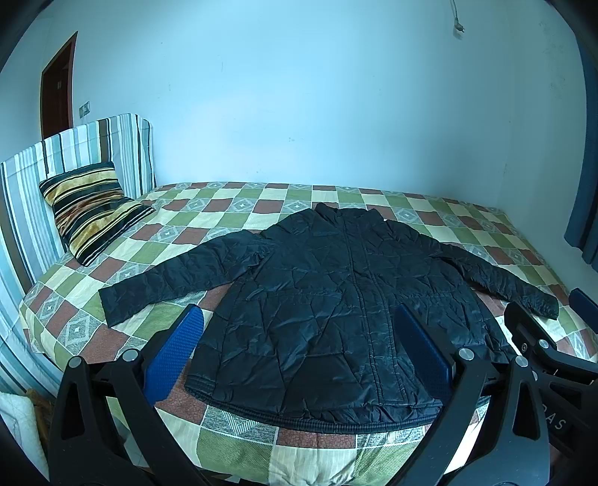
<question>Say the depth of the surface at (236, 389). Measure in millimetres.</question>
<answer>252 millimetres</answer>
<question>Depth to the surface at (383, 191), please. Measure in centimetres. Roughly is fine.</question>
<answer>94 centimetres</answer>
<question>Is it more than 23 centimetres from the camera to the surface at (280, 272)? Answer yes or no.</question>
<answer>yes</answer>
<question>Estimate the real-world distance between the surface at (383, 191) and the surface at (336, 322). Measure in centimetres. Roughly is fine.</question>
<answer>75 centimetres</answer>
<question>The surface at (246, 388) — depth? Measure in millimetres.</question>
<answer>254 millimetres</answer>
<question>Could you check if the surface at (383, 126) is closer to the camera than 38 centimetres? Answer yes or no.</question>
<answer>no</answer>
